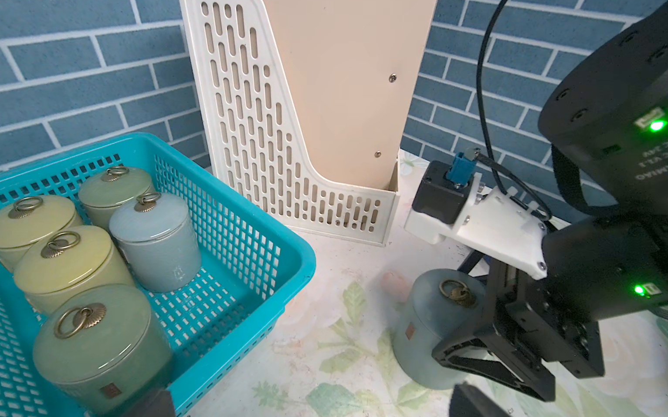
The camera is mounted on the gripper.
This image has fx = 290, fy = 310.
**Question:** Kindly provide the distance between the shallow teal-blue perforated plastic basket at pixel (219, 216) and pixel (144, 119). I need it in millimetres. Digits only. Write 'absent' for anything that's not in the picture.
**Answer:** 249

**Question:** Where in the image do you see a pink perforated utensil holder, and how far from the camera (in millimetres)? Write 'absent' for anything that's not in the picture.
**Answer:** absent

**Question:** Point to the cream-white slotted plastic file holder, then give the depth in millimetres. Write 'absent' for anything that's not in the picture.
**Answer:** (256, 126), 353 mm

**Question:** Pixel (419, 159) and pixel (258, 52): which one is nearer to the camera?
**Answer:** pixel (258, 52)

